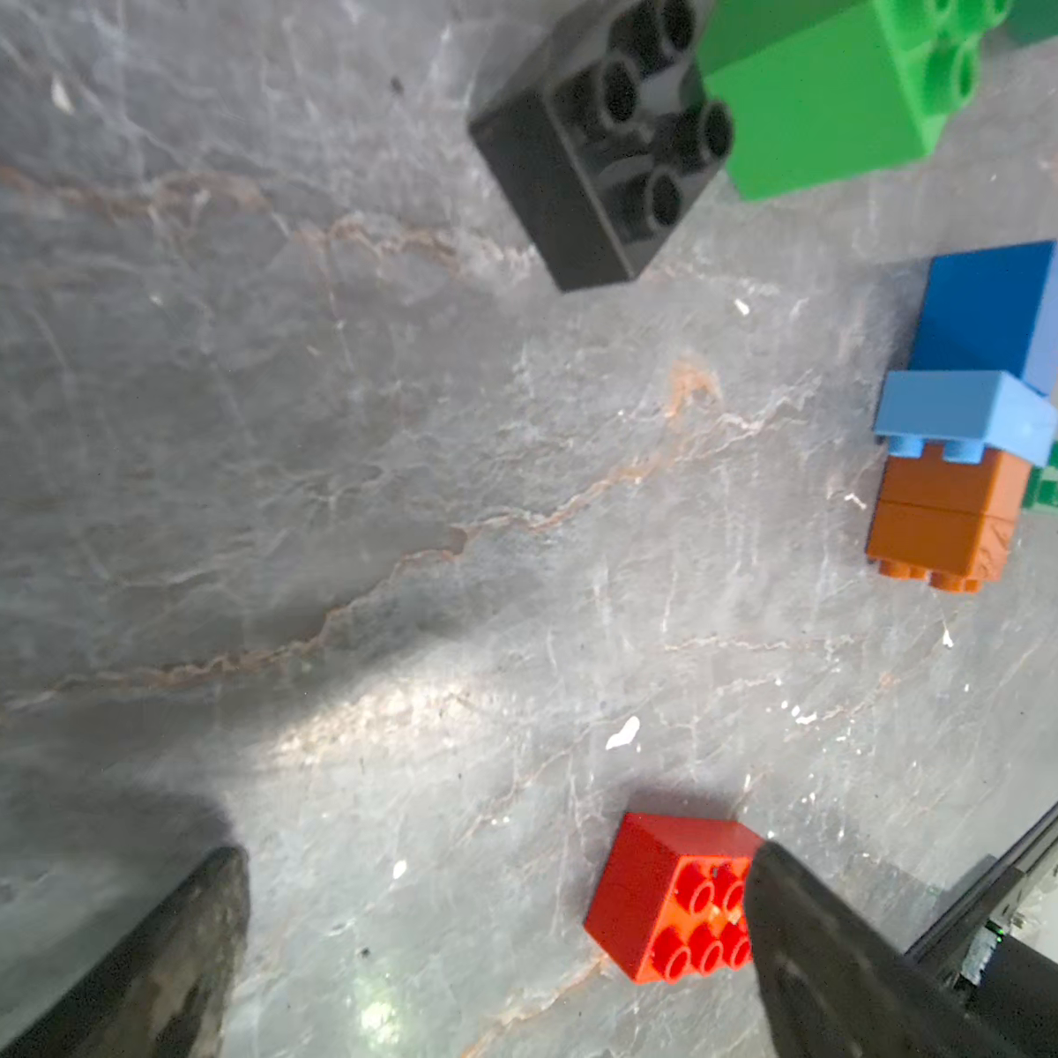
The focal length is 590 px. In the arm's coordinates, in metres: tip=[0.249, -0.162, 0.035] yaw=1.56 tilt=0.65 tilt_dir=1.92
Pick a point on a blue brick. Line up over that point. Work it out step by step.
Blue brick: at (972, 409)
Where the gripper would land: (411, 777)
Error right in the picture ≈ 0.173 m
Error up in the picture ≈ 0.062 m
Picture right, in the arm's axes = (cos(yaw), sin(yaw)) = (cos(1.56), sin(1.56)) = (0.011, 1.000)
Picture up, in the arm's axes = (-sin(yaw), cos(yaw)) = (-1.000, 0.011)
Move = error right * picture right + error up * picture up = 0.173 * (0.011, 1.000) + 0.062 * (-1.000, 0.011) = (-0.060, 0.174) m
New position = tip + move = (0.249, -0.162) + (-0.060, 0.174) = (0.189, 0.012) m
Length of the move = sqrt((-0.060)^2 + 0.174^2) = 0.184 m
Lined up before the move (within 0.02 m)? 0.184 >= 0.02, so no
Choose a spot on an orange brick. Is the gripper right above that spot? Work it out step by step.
Orange brick: at (925, 482)
Where the gripper would land: (411, 777)
Error right in the picture ≈ 0.186 m
Error up in the picture ≈ 0.039 m
Picture right, in the arm's axes = (cos(yaw), sin(yaw)) = (cos(1.56), sin(1.56)) = (0.011, 1.000)
Picture up, in the arm's axes = (-sin(yaw), cos(yaw)) = (-1.000, 0.011)
Move = error right * picture right + error up * picture up = 0.186 * (0.011, 1.000) + 0.039 * (-1.000, 0.011) = (-0.037, 0.186) m
New position = tip + move = (0.249, -0.162) + (-0.037, 0.186) = (0.212, 0.024) m
Length of the move = sqrt((-0.037)^2 + 0.186^2) = 0.190 m
Lined up (within 0.02 m)? 0.190 >= 0.02, so no
